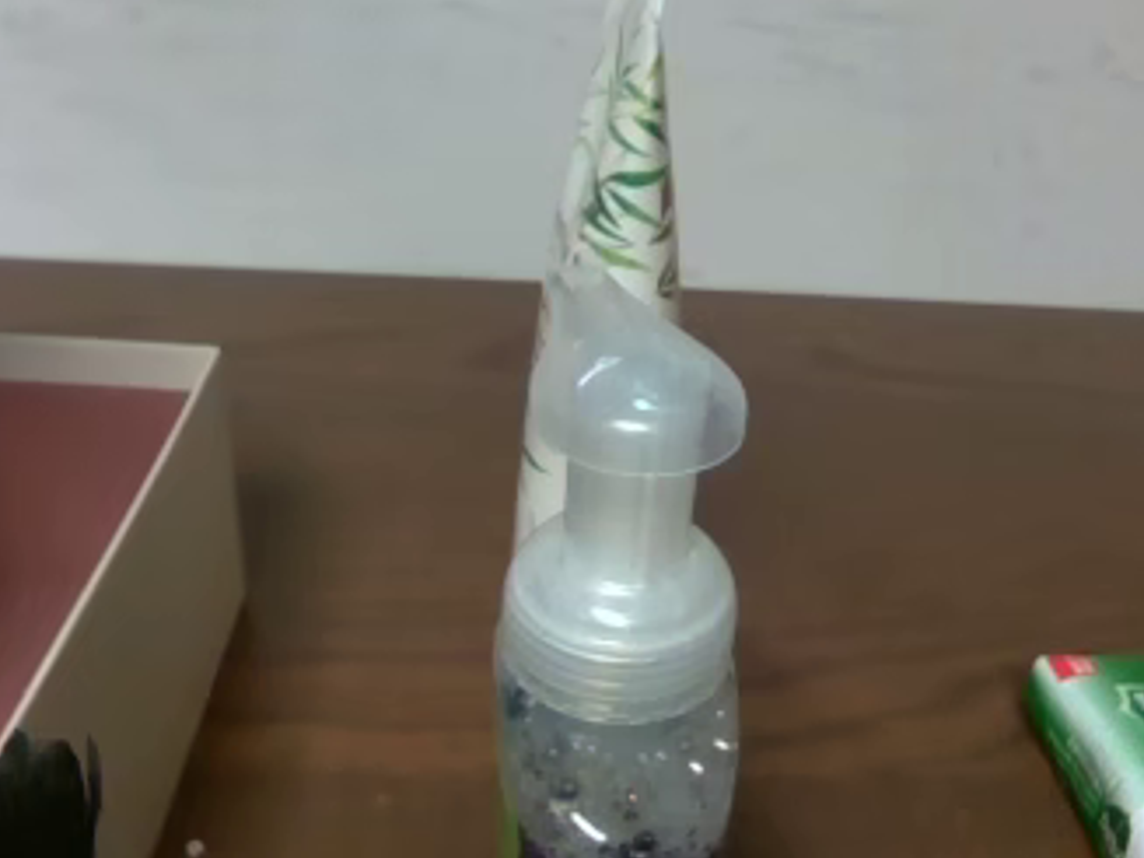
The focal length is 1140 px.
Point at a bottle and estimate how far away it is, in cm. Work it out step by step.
Position in the image: (613, 639)
Endpoints: (497, 664), (732, 668)
Size in pixels = √((732 − 497)² + (668 − 664)²) = 235 px
True size ≈ 4.1 cm
Depth = focal length × true size ÷ size in pixels = 1140 × 4.1 ÷ 235 = 19.9 cm
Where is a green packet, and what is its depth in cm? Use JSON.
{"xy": [1135, 723], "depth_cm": 32.0}
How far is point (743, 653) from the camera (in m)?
0.38
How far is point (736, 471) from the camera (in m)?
0.47
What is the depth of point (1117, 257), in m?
0.63
